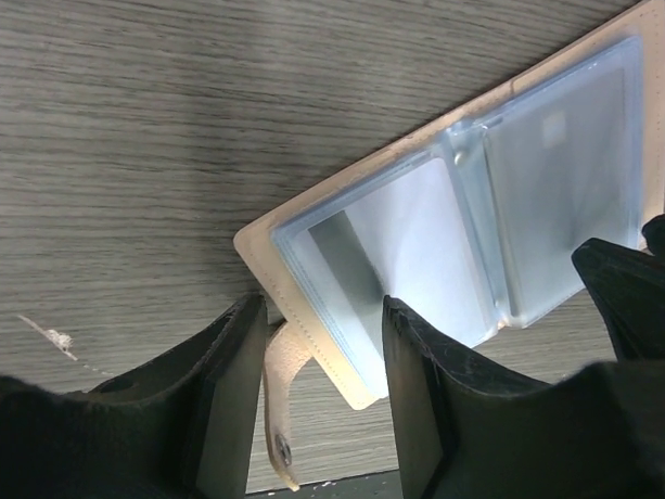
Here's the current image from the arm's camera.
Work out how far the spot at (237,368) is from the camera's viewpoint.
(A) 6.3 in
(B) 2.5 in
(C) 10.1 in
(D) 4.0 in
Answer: D
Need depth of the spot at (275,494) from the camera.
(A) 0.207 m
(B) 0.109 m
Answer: A
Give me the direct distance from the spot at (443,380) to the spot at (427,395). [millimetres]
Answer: 7 mm.
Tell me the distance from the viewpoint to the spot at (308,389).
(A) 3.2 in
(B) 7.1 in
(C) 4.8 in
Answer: B
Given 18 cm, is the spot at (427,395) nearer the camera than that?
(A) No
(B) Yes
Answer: B
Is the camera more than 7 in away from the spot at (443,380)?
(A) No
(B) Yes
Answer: A
